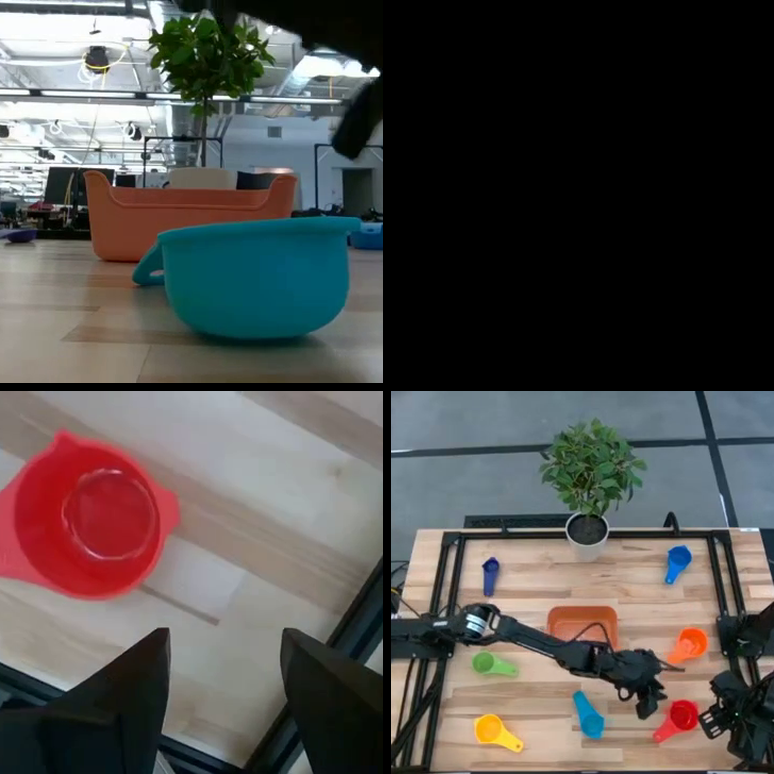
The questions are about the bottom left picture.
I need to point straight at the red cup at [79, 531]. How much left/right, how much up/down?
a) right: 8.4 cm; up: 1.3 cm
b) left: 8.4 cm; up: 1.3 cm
b)
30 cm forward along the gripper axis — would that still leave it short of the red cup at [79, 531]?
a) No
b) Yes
a)
